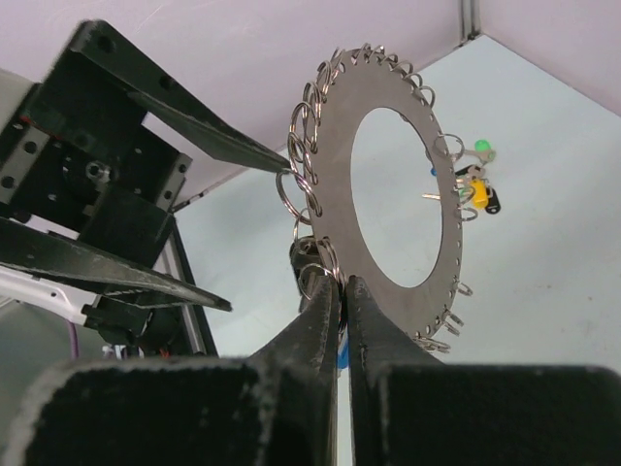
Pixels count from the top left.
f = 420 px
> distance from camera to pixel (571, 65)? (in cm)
Approximately 64.3 cm
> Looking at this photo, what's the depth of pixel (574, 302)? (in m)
Approximately 0.481 m
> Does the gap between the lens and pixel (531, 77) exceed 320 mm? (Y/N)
Y
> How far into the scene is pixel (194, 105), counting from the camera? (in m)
Approximately 0.231 m
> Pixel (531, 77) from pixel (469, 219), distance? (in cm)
Approximately 31.9 cm
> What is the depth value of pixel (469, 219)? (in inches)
Approximately 23.2 in
